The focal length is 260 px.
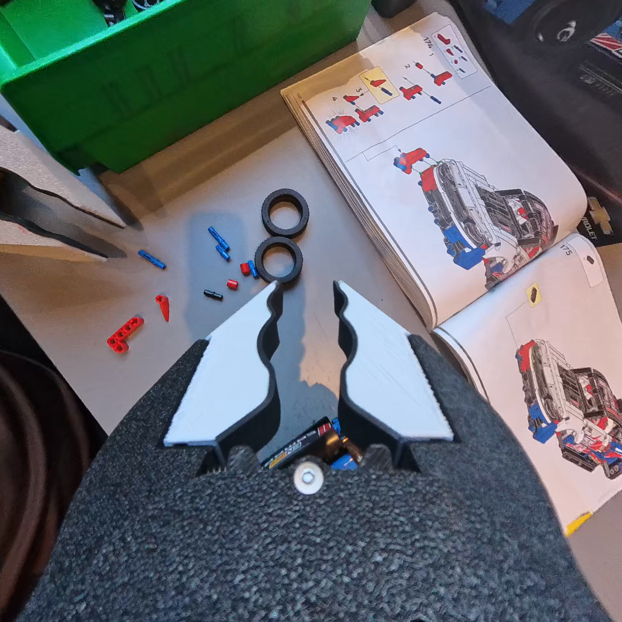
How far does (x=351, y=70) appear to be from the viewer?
0.249 metres

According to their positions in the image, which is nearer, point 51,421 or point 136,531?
point 136,531

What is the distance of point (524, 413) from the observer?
10.17 inches

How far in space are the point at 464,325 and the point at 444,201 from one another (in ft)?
0.376

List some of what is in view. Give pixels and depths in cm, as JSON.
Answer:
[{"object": "open instruction booklet", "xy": [437, 168], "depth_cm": 24.0}, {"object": "tyre", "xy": [278, 259], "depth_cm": 24.2}]

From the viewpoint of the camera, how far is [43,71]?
13.1 centimetres

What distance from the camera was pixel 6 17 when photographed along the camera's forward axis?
0.217m

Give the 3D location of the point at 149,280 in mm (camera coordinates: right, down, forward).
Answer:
(-141, -27, 228)

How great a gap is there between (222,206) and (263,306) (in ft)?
0.551

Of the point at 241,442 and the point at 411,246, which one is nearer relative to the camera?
the point at 241,442

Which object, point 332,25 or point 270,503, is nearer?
point 270,503

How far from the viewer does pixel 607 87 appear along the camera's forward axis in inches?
8.38

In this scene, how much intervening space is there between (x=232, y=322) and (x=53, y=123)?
178mm

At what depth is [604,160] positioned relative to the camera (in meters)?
0.238

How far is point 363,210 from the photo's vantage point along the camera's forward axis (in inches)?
9.32

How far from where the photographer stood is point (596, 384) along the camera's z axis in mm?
276

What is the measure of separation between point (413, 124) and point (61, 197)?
0.281 meters

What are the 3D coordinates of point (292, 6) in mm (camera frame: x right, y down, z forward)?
(-13, -212, 182)
